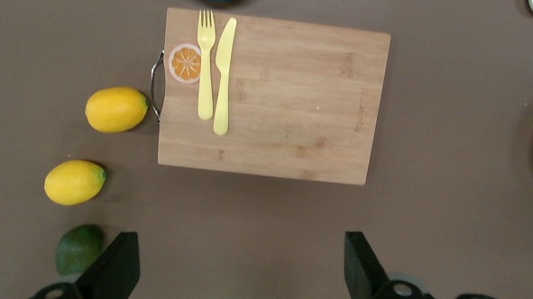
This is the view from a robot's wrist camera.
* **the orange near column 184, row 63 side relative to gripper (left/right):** left
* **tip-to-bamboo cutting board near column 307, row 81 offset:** 7.3 centimetres to the right; 6.9 centimetres up; 36.8 centimetres forward
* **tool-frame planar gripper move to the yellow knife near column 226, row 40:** 4.5 centimetres to the left; 12.8 centimetres up
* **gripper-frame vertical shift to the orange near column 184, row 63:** 9.6 centimetres up
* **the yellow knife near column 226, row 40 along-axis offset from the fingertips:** 35.7 centimetres
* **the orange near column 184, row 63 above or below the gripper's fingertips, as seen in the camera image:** above
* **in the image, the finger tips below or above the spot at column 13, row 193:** below
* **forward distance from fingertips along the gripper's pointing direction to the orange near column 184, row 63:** 35.9 centimetres
